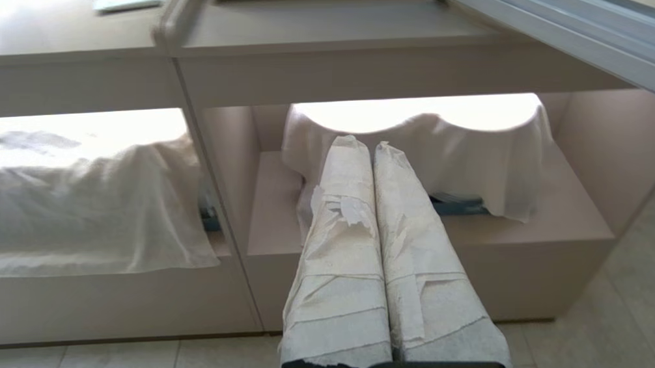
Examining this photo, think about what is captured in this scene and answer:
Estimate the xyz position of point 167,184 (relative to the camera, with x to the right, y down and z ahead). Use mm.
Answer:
(-327, 2, 866)

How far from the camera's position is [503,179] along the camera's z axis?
832mm

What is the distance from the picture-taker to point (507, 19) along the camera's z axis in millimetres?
522

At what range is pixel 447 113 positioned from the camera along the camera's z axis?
2.699ft

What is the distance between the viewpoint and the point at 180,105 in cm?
64.0

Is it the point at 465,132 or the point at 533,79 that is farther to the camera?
the point at 465,132

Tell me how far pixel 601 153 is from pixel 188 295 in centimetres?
100.9

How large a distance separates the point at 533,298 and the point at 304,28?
901 millimetres

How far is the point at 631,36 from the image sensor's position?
41.6cm

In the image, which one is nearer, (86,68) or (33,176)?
(86,68)

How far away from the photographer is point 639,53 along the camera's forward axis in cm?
41.2

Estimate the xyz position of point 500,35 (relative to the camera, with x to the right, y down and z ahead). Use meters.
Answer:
(0.229, -0.197, 0.557)

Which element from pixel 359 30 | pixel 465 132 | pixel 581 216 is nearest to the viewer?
pixel 359 30

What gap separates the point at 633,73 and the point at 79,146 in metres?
0.961

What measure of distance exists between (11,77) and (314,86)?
0.416 m

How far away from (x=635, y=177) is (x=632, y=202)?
0.174 ft

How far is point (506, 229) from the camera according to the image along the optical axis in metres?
0.924

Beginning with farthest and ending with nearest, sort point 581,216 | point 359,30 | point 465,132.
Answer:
point 581,216 → point 465,132 → point 359,30

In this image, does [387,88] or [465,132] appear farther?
[465,132]

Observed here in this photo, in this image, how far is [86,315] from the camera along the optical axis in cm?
106.8

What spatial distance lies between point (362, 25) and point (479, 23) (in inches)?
6.34

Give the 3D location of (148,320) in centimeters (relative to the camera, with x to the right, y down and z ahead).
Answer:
(-46.6, 35.7, 110.4)

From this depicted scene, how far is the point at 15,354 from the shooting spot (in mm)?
1187
